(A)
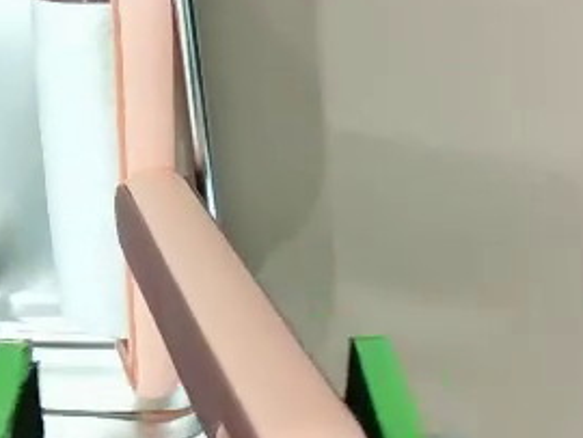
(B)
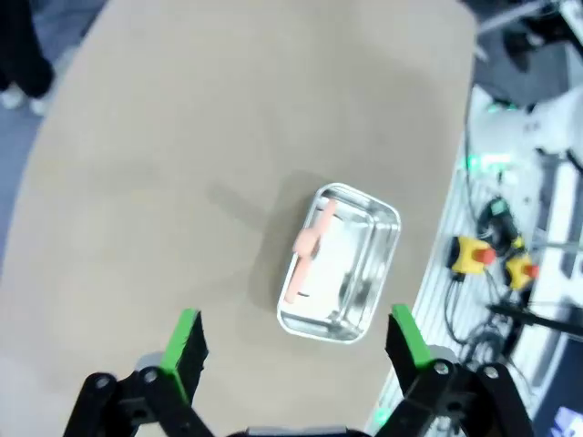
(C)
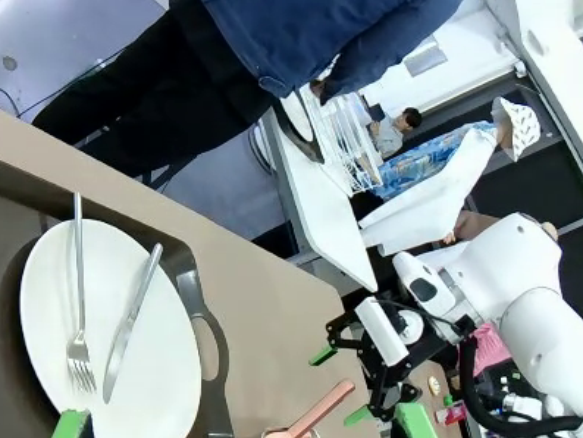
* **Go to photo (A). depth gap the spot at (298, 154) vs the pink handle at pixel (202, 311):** 0.112 m
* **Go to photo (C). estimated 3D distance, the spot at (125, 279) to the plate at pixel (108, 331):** 0.073 m
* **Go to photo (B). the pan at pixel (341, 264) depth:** 0.449 m
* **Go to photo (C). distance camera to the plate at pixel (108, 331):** 0.505 m
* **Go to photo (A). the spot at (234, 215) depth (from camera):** 0.256 m
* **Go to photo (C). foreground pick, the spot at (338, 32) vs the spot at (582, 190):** the spot at (338, 32)
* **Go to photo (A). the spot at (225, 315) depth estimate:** 0.132 m
